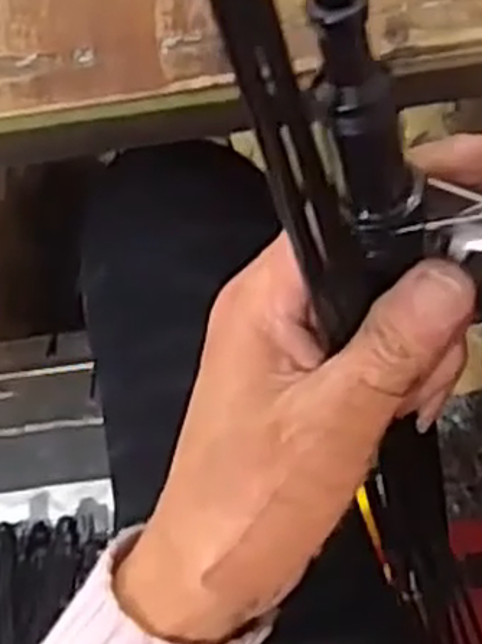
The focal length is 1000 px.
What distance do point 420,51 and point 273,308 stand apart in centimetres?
16.6

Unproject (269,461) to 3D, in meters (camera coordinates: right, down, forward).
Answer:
(0.008, 0.036, 0.265)

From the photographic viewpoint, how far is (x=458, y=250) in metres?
0.241

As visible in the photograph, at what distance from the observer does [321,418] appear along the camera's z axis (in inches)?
10.31

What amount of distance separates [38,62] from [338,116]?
0.757 feet

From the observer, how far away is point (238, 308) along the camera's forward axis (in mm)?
274

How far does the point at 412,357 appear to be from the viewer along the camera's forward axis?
0.258 metres

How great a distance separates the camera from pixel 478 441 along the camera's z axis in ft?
3.434

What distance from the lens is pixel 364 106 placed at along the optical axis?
0.705ft

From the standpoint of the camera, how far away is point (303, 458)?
0.263 m

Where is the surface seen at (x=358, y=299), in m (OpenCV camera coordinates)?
(0.031, -0.006, 0.262)

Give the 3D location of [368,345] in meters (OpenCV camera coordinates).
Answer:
(0.033, 0.006, 0.258)

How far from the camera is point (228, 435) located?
0.271 m

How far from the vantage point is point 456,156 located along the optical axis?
25.6 cm
